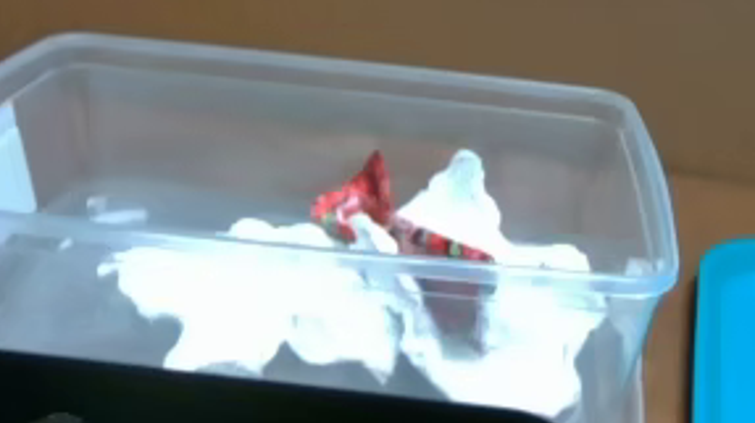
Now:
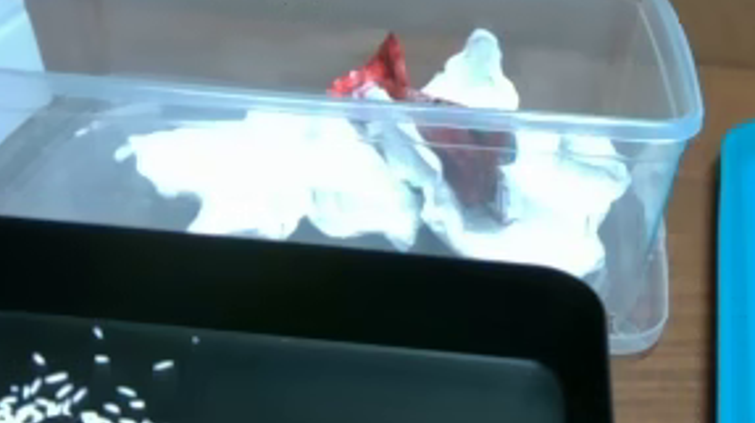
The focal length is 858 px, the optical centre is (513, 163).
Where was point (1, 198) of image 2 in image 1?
out of view
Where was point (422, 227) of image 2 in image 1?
[400, 357]
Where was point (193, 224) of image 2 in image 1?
[172, 353]
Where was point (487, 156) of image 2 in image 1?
[467, 304]
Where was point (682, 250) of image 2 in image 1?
[658, 379]
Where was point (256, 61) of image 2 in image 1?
[242, 173]
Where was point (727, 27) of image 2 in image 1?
[707, 140]
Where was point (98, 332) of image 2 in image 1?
out of view
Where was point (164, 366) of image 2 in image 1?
out of view
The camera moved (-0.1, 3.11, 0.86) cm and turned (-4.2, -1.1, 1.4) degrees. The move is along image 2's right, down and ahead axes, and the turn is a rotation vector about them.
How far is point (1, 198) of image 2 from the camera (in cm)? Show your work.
In image 1: out of view, so can't triangulate
Estimated depth ≈ 32.5 cm
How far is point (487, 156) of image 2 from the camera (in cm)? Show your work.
In image 1: (467, 304)
Lens distortion: small
With the camera's turn undone = (467, 304) rotated by (4.2, 1.1, -1.4) degrees = (487, 241)
Shift in y = 241 - 156 = 85 px
Pixels from centre = 241 - 163 = 78 px
Depth = (focal length * move down - pixels from centre * move ahead) / shift = (858 * 3.11 - 78 * 0.86) / 85 = (2668.38 - 67.08) / 85 = 2601.3 / 85 = 30.6 cm
